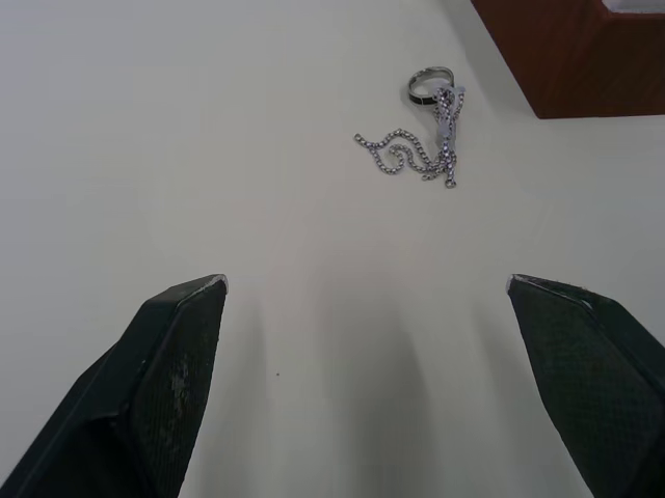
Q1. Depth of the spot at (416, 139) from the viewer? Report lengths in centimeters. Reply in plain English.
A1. The estimated depth of the spot at (416, 139) from the camera is 18.5 cm.

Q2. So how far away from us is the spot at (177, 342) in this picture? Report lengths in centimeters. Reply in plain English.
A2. From the viewpoint of this photo, the spot at (177, 342) is 7.0 cm away.

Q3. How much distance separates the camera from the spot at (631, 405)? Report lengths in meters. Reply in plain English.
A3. The depth of the spot at (631, 405) is 0.061 m.

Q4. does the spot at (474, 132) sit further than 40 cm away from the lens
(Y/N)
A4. N

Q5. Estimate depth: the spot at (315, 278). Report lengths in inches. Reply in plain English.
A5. Looking through the camera, the spot at (315, 278) is about 5.8 in away.

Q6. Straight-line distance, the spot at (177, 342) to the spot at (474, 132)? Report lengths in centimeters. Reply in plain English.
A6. A string stretched from the spot at (177, 342) to the spot at (474, 132) would measure 17.0 cm.

